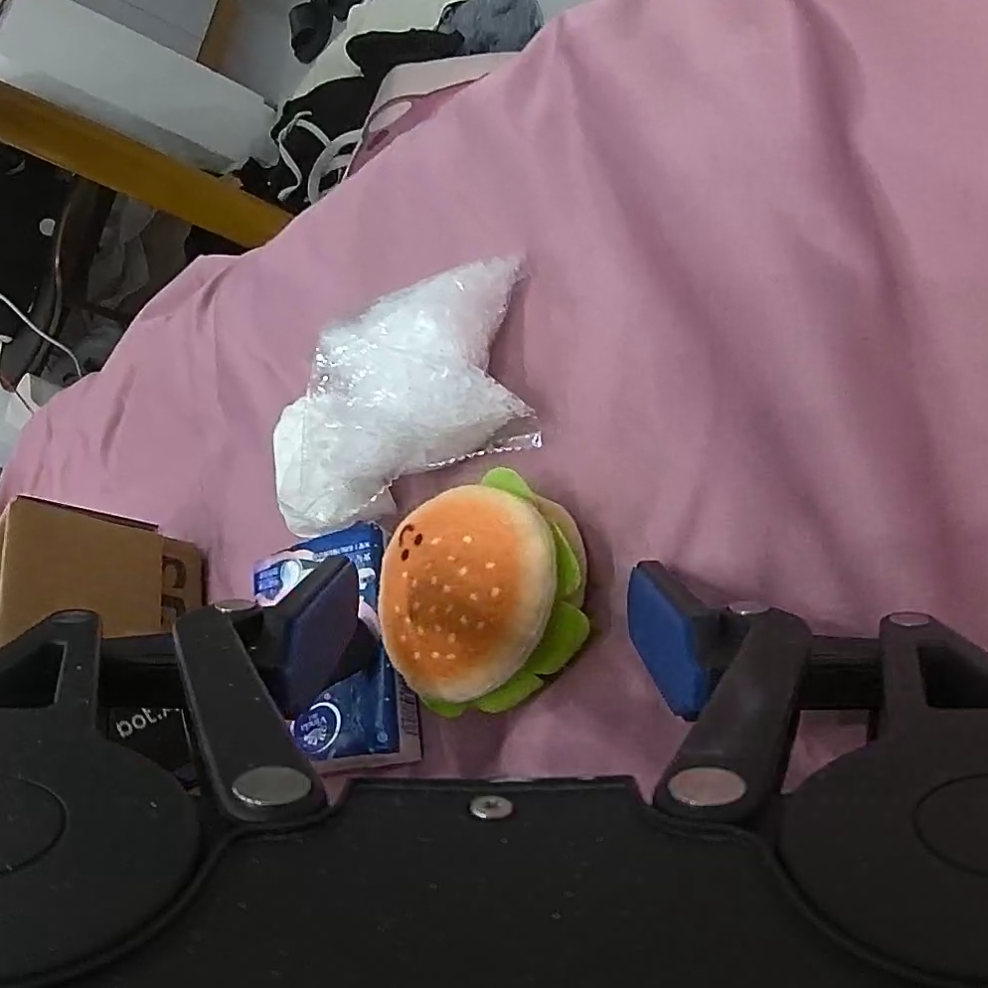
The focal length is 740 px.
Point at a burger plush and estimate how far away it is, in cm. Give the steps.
Pixel: (483, 571)
Opposite edges: (435, 496), (534, 693)
Span in pixels = sqrt((534 - 435)^2 + (693 - 496)^2) = 220 px
True span: about 4.9 cm
Distance = focal length * true span / span in pixels = 740 * 4.9 / 220 = 16.5 cm
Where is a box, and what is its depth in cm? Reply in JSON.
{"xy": [362, 723], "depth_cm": 18.3}
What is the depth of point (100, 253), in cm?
132.0
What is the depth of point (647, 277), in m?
0.17
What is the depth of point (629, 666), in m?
0.15
